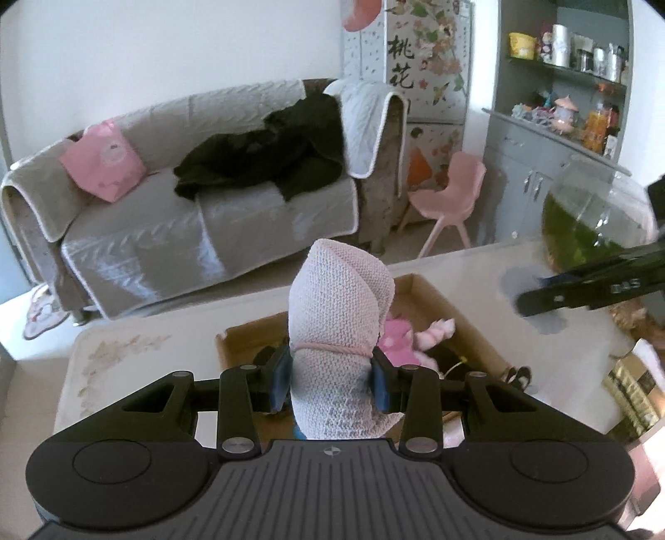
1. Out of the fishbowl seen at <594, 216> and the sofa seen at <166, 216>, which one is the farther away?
sofa
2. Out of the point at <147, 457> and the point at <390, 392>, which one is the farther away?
point at <390, 392>
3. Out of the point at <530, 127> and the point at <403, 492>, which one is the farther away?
point at <530, 127>
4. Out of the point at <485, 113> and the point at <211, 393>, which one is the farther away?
point at <485, 113>
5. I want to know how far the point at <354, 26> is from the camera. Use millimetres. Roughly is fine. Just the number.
1159
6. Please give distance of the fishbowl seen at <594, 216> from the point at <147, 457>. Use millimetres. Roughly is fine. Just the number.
691
